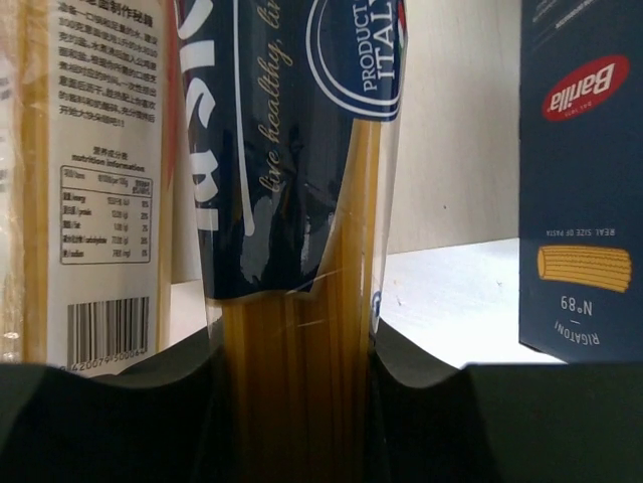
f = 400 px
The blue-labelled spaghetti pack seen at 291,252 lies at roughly 7.6 centimetres from the camera.
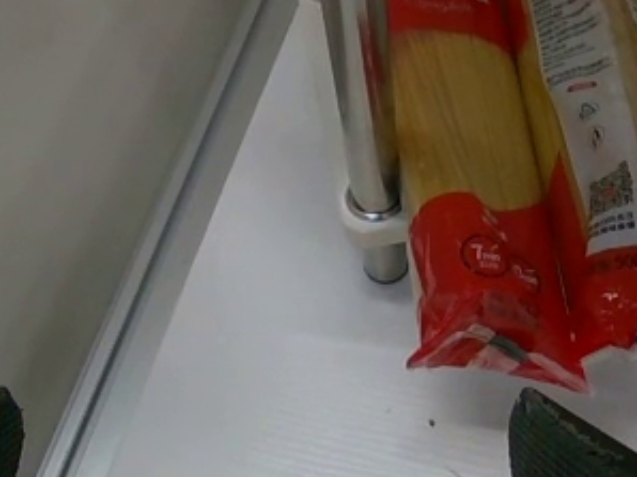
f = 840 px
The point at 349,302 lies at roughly 47.1 centimetres from the camera.
